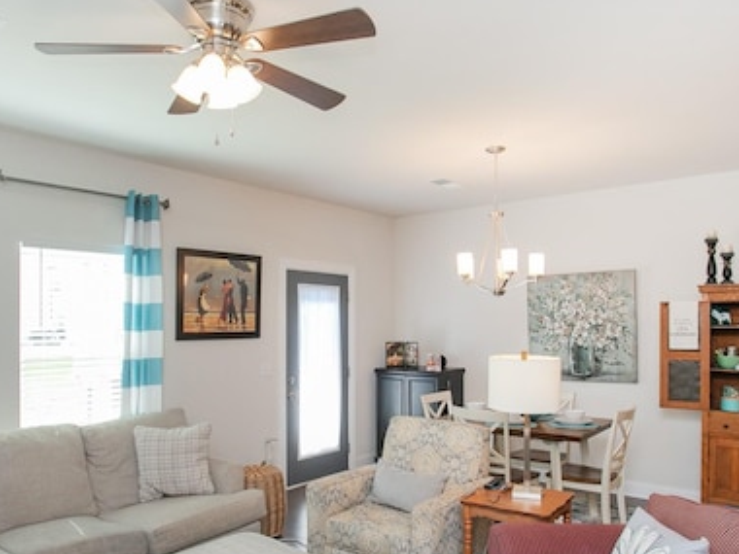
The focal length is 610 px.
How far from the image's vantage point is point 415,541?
9.61 feet

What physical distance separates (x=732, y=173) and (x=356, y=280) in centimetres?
335

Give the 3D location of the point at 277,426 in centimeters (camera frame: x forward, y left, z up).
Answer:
(530, 81, -132)

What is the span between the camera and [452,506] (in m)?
3.02

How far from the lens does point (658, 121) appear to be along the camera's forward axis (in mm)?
3661

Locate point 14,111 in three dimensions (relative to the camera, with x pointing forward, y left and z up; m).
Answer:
(3.42, 1.97, 0.91)

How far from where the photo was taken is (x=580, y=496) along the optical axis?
4885 millimetres

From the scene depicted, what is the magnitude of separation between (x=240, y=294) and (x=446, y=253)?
2.38 meters

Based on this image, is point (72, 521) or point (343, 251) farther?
point (343, 251)

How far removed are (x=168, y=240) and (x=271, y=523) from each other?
7.15 feet

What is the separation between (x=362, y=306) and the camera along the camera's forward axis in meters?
6.35

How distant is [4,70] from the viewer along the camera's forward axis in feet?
9.42

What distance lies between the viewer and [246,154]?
4.29 meters

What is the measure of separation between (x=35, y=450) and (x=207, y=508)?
3.32 feet

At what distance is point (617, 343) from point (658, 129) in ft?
6.98

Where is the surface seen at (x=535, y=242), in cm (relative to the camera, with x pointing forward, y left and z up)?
(582, -155, 32)

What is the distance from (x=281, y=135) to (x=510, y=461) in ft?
8.91

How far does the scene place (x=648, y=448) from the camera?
5.11m

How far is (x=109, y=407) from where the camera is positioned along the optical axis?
13.6 ft

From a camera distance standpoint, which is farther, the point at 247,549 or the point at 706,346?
the point at 706,346

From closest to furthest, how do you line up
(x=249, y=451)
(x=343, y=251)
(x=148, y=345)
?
(x=148, y=345) → (x=249, y=451) → (x=343, y=251)

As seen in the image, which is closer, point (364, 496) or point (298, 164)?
point (364, 496)

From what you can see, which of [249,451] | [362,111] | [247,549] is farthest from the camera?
[249,451]
